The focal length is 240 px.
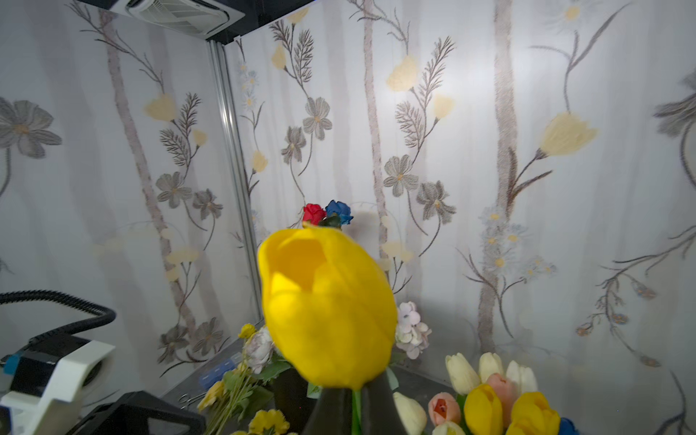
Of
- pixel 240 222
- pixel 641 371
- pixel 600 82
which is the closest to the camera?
pixel 600 82

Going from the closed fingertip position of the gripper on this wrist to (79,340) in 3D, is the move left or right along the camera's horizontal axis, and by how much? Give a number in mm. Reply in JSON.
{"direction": "left", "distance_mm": 234}

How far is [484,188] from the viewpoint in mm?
537

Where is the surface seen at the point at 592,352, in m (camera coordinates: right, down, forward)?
(0.487, 0.270, 0.499)

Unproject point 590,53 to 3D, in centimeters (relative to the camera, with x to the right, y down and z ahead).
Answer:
(40.1, -24.8, 41.3)

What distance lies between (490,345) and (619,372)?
0.730ft

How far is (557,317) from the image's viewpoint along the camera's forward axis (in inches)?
20.36

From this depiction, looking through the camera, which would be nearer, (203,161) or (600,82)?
(600,82)

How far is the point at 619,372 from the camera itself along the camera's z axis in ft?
1.586

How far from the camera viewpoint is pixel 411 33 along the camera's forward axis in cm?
54.5

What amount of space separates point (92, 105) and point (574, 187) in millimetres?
1066

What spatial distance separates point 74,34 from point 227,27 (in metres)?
0.339

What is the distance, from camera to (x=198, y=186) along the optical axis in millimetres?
800

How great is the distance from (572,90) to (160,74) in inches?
38.85

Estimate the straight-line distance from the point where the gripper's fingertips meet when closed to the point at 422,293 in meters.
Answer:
0.615

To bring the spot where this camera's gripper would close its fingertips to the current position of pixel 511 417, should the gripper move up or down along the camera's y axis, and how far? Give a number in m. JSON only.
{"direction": "down", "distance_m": 0.140}

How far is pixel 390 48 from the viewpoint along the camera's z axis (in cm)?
57.4

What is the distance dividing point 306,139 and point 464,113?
17.21 inches

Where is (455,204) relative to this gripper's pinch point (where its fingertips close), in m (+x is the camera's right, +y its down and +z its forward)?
(0.240, -0.065, 0.481)

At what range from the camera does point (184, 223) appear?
772mm

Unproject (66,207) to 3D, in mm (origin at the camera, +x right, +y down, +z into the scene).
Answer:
(-661, -8, 564)

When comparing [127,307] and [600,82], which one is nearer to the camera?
[600,82]

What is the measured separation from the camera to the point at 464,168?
551 mm

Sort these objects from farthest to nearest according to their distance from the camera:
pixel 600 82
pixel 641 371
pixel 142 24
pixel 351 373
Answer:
pixel 142 24 > pixel 641 371 > pixel 600 82 > pixel 351 373

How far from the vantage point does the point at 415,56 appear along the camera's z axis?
55.3 centimetres

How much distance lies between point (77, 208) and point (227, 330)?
0.559 m
